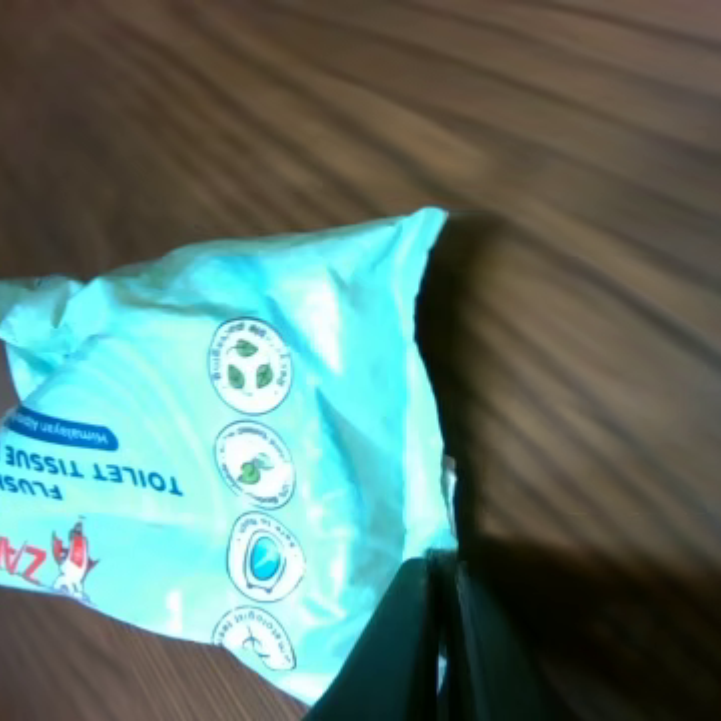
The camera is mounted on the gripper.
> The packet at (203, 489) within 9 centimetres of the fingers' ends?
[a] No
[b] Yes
b
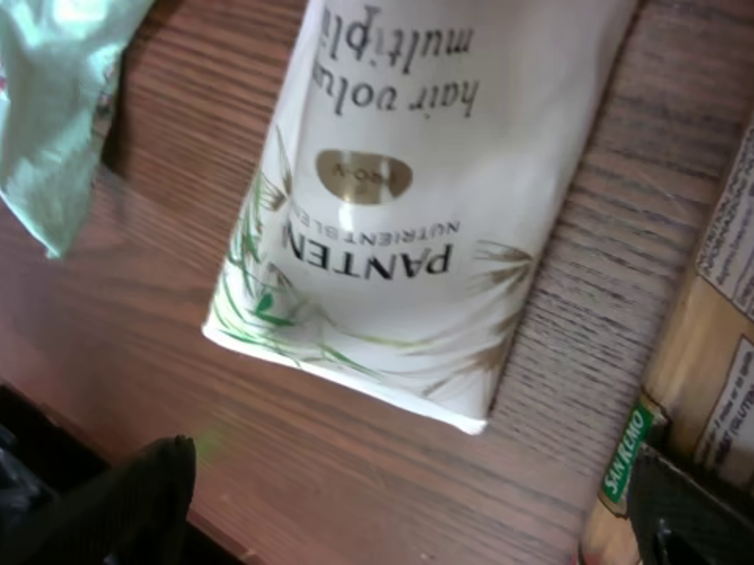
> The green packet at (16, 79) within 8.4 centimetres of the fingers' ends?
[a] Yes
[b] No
b
